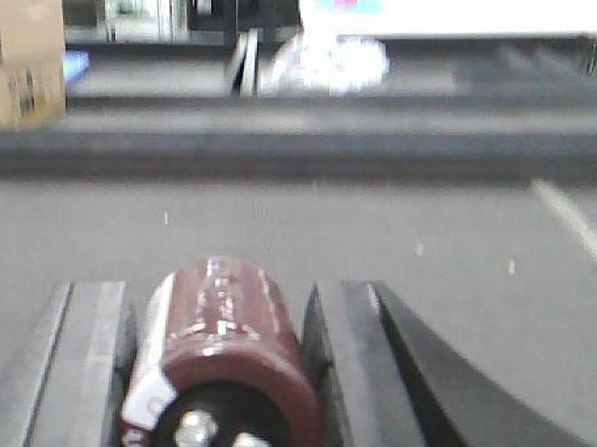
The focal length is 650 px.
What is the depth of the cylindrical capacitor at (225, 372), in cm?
9.0
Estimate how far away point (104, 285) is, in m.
0.106
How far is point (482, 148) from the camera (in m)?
0.840
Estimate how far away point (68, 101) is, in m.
1.120
